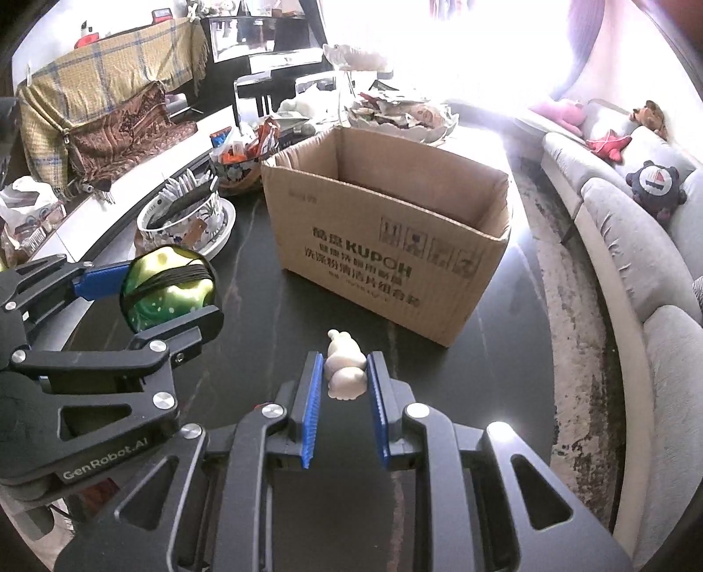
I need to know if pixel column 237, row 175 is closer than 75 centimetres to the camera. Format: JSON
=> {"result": true}
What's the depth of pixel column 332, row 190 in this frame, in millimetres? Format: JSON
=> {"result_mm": 213}
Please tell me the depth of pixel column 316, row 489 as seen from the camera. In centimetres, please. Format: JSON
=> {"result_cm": 18.6}
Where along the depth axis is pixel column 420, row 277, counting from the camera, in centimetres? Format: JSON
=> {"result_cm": 22.2}
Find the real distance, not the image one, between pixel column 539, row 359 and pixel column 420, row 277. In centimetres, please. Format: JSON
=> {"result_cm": 19.8}
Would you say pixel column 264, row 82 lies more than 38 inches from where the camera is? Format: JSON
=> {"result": true}
